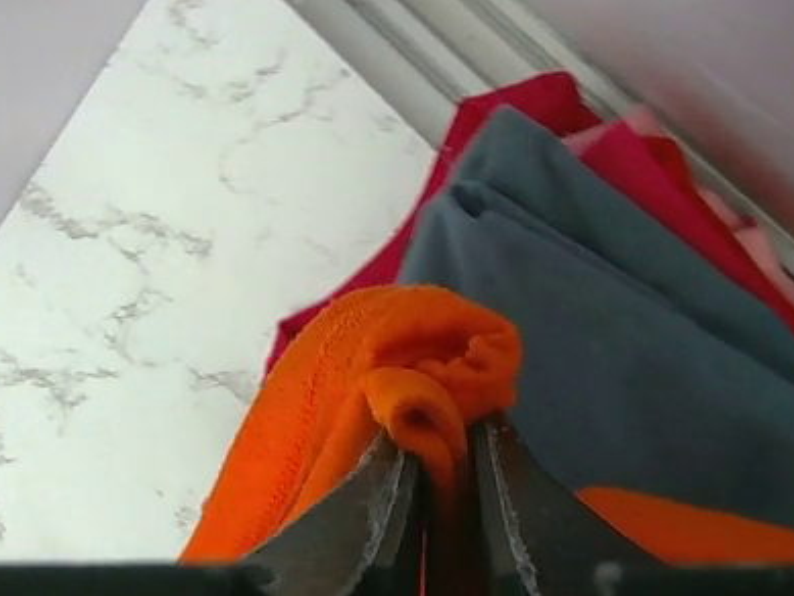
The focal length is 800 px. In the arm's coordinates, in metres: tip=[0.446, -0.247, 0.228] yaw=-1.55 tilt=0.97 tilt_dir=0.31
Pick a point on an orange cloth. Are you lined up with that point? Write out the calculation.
Orange cloth: at (415, 364)
Spot straight below the gripper: (584, 391)
Error right in the image ≈ 0.001 m
Error up in the image ≈ 0.011 m
Image right, in the arm's axes = (cos(yaw), sin(yaw)) = (cos(-1.55), sin(-1.55)) = (0.021, -1.000)
Image up, in the arm's axes = (-sin(yaw), cos(yaw)) = (1.000, 0.021)
Move = error right * image right + error up * image up = 0.001 * (0.021, -1.000) + 0.011 * (1.000, 0.021) = (0.011, -0.001) m
Target = tip + move = (0.446, -0.247) + (0.011, -0.001) = (0.457, -0.248) m
Distance to move = sqrt(0.011^2 + (-0.001)^2) = 0.011 m
Lined up (within 0.02 m)? 0.011 < 0.02, so yes
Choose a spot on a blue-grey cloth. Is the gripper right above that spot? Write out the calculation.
Blue-grey cloth: at (664, 384)
Spot straight below the gripper: (584, 391)
Error right in the image ≈ 0.026 m
Error up in the image ≈ 0.002 m
Image right, in the arm's axes = (cos(yaw), sin(yaw)) = (cos(-1.55), sin(-1.55)) = (0.021, -1.000)
Image up, in the arm's axes = (-sin(yaw), cos(yaw)) = (1.000, 0.021)
Move = error right * image right + error up * image up = 0.026 * (0.021, -1.000) + 0.002 * (1.000, 0.021) = (0.003, -0.026) m
Target = tip + move = (0.446, -0.247) + (0.003, -0.026) = (0.449, -0.273) m
Distance to move = sqrt(0.003^2 + (-0.026)^2) = 0.026 m
Lined up (within 0.02 m)? 0.026 >= 0.02, so no
